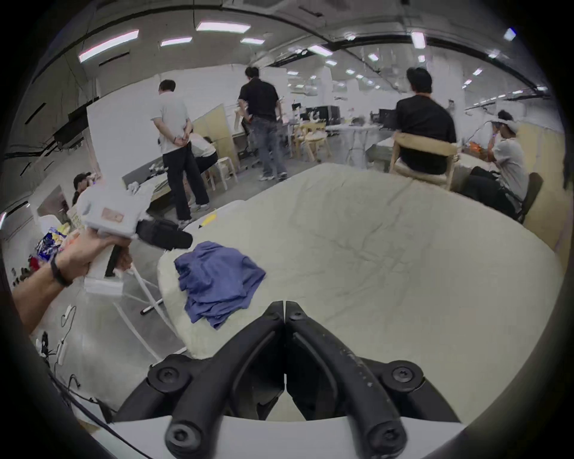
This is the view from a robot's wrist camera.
Is it more than 2000 mm from the camera to point x=238, y=138? Yes or no?
yes
Camera-wise, point x=399, y=245 or point x=403, y=137, which is closer? Tell me briefly.
It's point x=399, y=245.
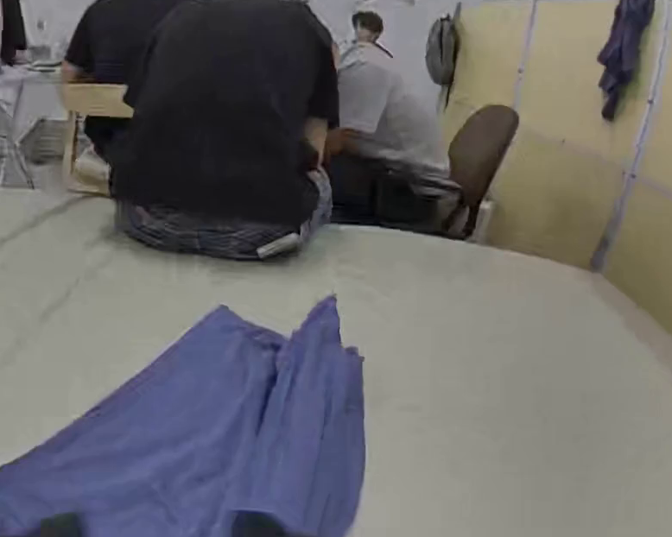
Is it more than 200 mm from the camera to point x=512, y=508? Yes or no?
yes
Camera-wise, point x=260, y=462 or point x=160, y=309, which is closer? Tell me briefly.
It's point x=260, y=462.
